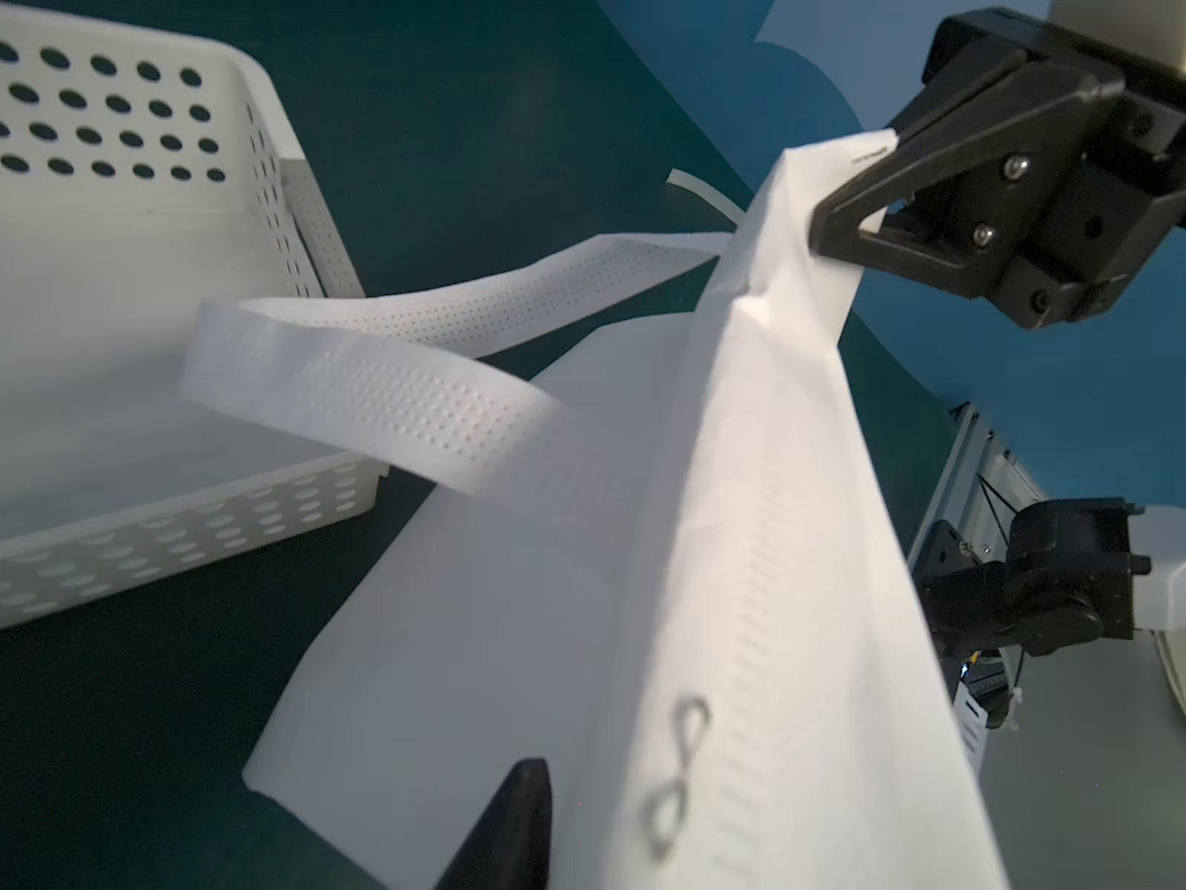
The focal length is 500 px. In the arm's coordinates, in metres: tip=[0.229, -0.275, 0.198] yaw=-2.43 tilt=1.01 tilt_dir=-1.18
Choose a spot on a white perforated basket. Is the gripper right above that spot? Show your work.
White perforated basket: at (131, 193)
Spot straight below the gripper: (471, 748)
Gap right in the image ≈ -0.205 m
Gap up in the image ≈ 0.237 m
Image right, in the arm's axes = (cos(yaw), sin(yaw)) = (cos(-2.43), sin(-2.43)) = (-0.757, -0.653)
Image up, in the arm's axes = (-sin(yaw), cos(yaw)) = (0.653, -0.757)
Move = gap right × image right + gap up × image up = -0.205 × (-0.757, -0.653) + 0.237 × (0.653, -0.757) = (0.310, -0.046) m
New position = tip + move = (0.229, -0.275) + (0.310, -0.046) = (0.539, -0.321) m
Length of the move = √(0.310² + (-0.046)²) = 0.313 m
Lined up (within 0.02 m)? 0.313 ≥ 0.02, so no
